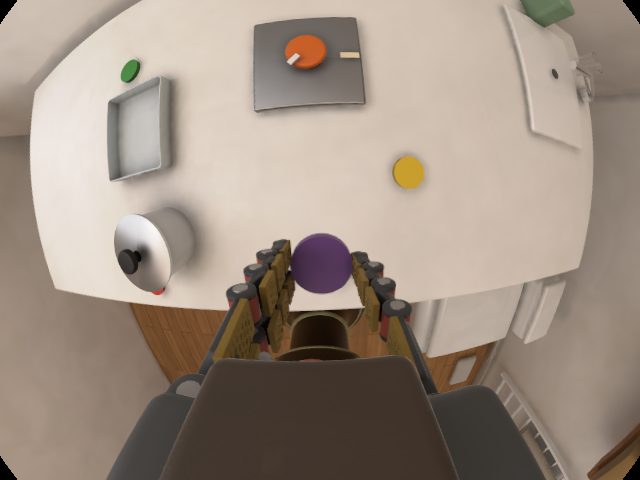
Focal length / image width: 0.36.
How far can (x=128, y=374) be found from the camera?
3.967 ft

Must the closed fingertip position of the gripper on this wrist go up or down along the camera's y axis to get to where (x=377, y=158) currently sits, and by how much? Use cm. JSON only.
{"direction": "up", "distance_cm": 14.4}

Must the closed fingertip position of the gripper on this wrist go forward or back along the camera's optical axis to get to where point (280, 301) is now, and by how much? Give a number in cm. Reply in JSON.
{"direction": "back", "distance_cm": 2.6}

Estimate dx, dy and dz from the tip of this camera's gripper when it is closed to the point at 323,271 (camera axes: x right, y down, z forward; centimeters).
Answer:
(0.1, -0.1, 1.1)

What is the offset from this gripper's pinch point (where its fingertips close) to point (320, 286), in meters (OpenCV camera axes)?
(-0.001, 0.012, 0.015)

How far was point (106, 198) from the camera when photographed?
1.086ft

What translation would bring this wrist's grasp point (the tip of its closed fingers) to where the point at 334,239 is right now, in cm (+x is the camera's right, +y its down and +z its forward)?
(0.9, -2.6, 0.4)

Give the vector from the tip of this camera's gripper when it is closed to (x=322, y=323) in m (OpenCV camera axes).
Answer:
(0.008, 0.277, 0.638)

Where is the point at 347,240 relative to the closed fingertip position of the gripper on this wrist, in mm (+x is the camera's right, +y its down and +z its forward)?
(41, -24, 187)

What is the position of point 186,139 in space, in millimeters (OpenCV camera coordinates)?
(-214, -161, 306)

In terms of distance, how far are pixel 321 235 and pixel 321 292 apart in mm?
47

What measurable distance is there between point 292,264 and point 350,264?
44 mm

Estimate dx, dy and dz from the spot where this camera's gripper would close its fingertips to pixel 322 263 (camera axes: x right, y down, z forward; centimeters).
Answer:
(0.1, -0.7, 0.9)

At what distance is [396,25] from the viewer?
0.247m

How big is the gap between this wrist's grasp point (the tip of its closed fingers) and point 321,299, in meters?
0.231

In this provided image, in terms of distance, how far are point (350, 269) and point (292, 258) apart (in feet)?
0.149

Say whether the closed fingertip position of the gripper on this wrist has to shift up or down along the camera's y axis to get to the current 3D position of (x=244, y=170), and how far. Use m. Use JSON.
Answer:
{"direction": "up", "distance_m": 0.129}

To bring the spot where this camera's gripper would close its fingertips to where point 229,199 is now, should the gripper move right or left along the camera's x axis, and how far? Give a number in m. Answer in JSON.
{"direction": "left", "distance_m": 0.141}

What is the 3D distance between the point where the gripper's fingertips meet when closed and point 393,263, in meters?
0.232

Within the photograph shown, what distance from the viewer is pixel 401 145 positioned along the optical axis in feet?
1.020
